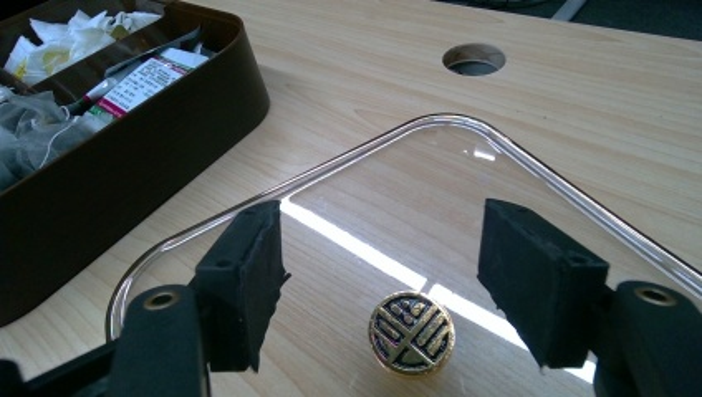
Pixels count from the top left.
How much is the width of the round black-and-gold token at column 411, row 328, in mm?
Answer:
32 millimeters
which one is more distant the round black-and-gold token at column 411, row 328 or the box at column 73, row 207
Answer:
the box
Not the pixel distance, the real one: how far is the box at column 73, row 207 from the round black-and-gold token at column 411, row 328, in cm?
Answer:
18.8 centimeters
